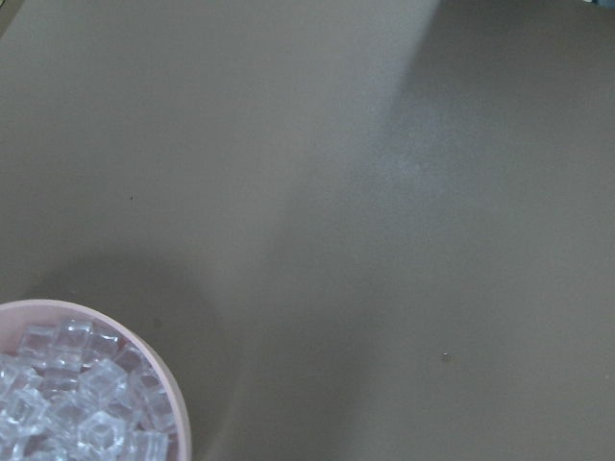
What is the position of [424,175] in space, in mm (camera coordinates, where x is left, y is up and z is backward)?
(-103, 48, -396)

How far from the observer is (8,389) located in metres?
0.306

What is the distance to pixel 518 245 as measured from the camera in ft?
1.237

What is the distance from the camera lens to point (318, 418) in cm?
35.1

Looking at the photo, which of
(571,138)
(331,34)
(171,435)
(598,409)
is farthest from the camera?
(331,34)

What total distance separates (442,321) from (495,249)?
77mm

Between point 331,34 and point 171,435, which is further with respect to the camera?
point 331,34

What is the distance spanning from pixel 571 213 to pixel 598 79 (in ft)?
0.450

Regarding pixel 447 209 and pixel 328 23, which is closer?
pixel 447 209

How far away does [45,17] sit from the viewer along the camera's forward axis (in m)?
0.454

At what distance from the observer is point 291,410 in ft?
1.158

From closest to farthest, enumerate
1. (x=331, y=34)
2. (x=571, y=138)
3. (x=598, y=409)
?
(x=598, y=409) → (x=571, y=138) → (x=331, y=34)

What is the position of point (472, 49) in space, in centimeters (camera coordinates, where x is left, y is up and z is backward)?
(-15.6, 17.2, -42.5)

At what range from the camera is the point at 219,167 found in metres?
0.406

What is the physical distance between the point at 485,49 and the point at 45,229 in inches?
17.36

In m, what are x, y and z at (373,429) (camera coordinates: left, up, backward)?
(-0.050, -0.157, -0.347)

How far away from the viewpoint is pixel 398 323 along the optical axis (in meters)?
0.366

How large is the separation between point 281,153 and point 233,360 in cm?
18.6

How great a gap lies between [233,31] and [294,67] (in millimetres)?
74

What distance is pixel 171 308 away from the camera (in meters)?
0.376

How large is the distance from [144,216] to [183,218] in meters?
0.035

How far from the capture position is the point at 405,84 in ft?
1.373
